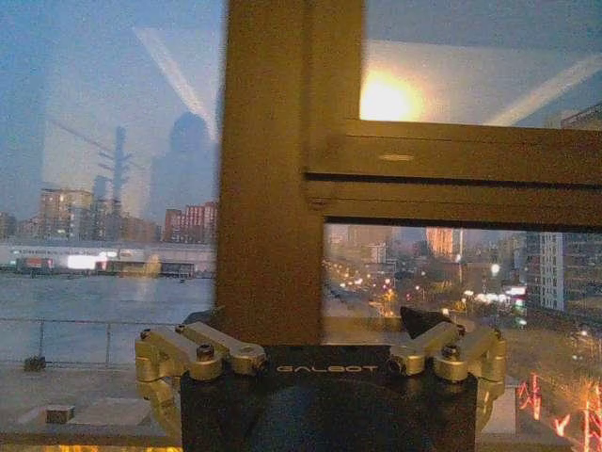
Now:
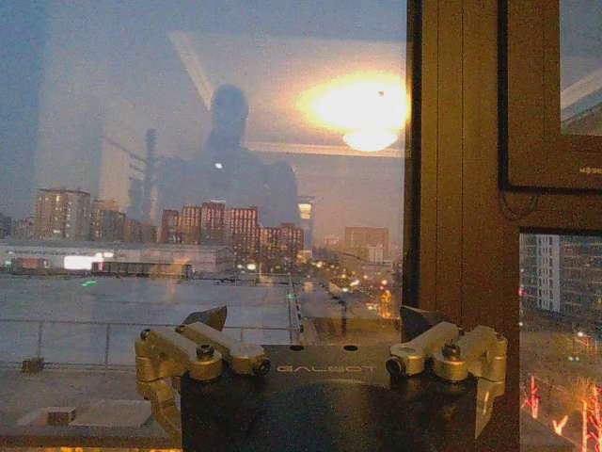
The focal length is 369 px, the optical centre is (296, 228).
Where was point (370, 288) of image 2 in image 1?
moved
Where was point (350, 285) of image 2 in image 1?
moved
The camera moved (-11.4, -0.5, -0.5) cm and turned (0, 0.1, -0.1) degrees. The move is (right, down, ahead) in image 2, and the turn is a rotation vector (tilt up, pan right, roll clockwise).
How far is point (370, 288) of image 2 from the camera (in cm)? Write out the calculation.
In image 1: it moved, so can't triangulate
Estimated depth ≈ 23.5 cm
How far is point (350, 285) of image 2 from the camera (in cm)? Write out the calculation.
In image 1: it moved, so can't triangulate
Estimated depth ≈ 23.9 cm
